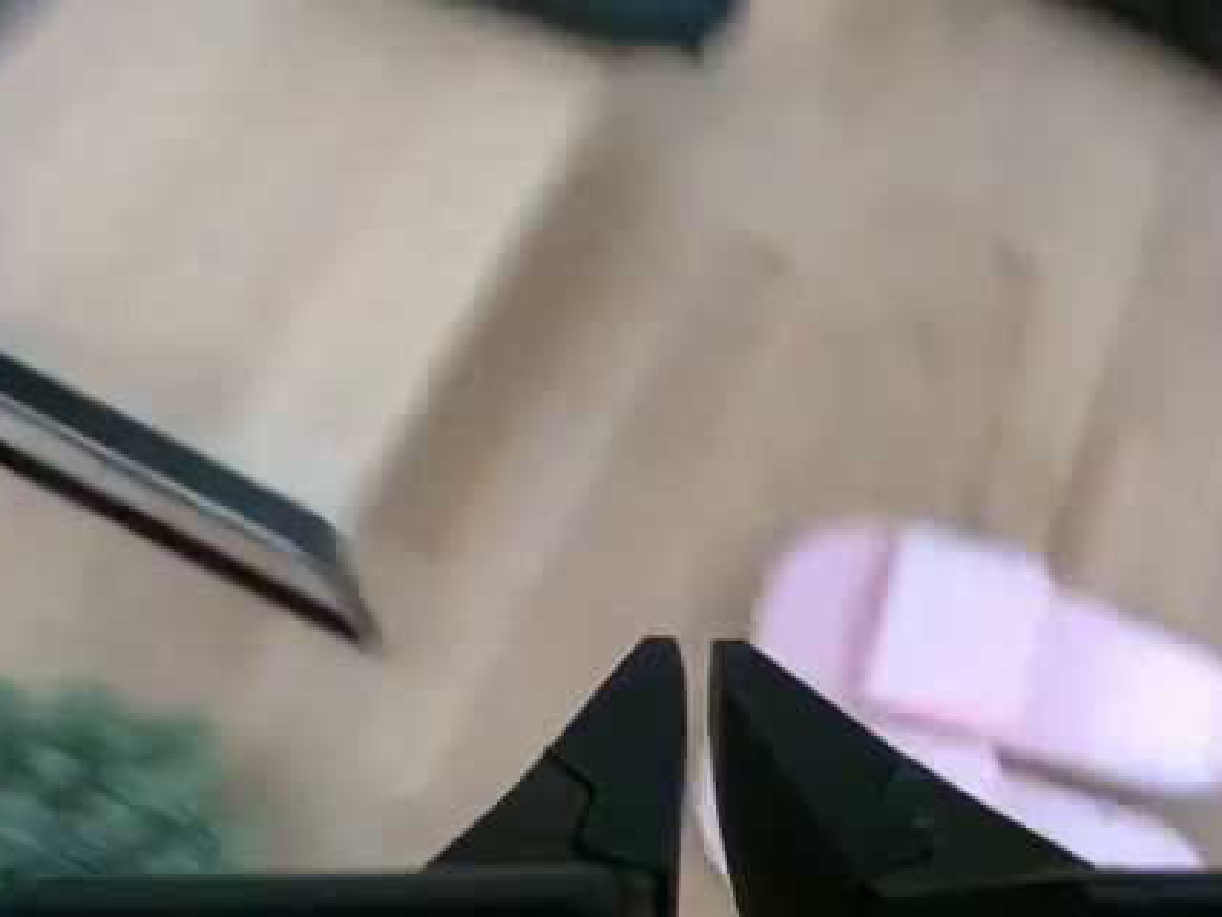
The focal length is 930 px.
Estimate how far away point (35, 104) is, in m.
0.319
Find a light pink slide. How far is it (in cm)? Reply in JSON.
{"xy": [979, 662], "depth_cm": 41.9}
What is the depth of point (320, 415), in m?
0.307
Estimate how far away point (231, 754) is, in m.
0.410
